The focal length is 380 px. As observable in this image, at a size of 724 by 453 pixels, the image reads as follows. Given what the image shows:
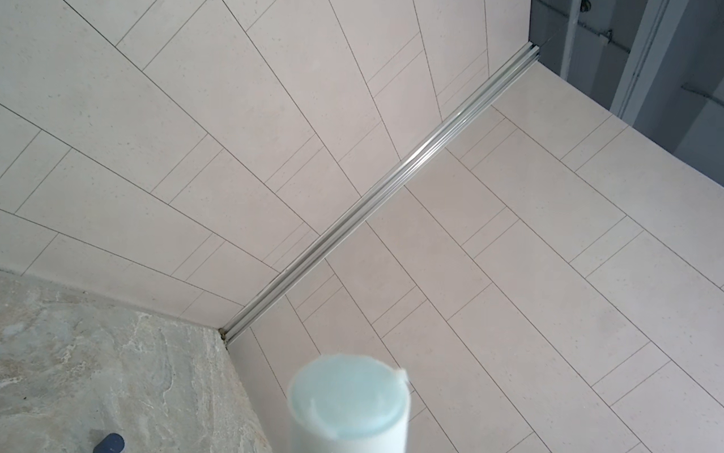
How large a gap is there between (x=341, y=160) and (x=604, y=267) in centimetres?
54.2

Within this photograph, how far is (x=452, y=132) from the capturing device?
0.928 metres

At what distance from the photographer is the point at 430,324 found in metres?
0.793

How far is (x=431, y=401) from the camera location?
733mm

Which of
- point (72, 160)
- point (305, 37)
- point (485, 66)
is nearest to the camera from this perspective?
point (72, 160)

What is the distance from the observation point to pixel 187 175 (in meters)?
0.617

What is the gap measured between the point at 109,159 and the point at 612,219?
2.876 ft

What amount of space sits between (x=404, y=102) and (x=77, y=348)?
2.302 ft

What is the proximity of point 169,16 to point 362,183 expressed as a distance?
0.501 m

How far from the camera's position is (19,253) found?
1.711 feet

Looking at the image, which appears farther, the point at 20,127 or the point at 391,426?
the point at 20,127

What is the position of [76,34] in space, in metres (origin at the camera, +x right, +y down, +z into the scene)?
(-0.323, -0.200, 0.431)

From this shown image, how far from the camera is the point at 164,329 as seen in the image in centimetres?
70.2

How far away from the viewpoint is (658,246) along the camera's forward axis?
72.9 cm

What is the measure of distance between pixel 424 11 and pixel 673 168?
542mm

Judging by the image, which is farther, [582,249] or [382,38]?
[582,249]

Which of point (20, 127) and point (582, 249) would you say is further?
point (582, 249)

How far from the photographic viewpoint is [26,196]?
48.8 centimetres

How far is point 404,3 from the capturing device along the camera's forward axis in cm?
66.7

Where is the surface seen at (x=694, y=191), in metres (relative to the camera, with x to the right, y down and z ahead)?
(0.602, -0.052, 0.748)

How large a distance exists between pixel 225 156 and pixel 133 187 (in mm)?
148

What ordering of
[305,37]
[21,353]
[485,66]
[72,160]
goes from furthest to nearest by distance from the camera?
[485,66] → [305,37] → [72,160] → [21,353]

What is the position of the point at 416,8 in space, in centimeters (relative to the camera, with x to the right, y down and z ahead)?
(8.7, -33.5, 68.7)
